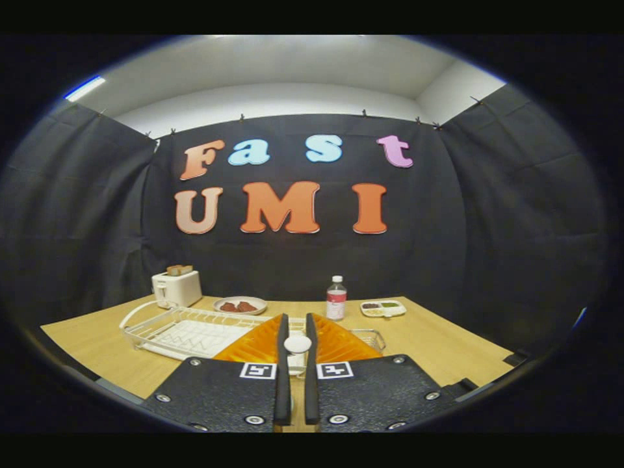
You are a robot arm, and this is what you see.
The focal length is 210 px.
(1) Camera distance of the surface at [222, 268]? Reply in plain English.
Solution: About 898 mm.
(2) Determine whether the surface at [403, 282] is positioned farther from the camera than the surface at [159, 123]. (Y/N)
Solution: N.
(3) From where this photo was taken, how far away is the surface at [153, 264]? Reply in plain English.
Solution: Estimated at 885 mm.
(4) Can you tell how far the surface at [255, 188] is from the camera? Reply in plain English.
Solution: The camera is 935 mm from the surface at [255, 188].
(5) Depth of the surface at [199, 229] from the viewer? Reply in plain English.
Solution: Roughly 923 mm from the viewpoint.
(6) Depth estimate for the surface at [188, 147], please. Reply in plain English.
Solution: The depth is 979 mm.
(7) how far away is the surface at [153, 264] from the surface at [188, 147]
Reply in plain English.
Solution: It comes to 787 mm.
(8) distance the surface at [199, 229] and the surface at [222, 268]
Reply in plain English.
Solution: Around 246 mm.
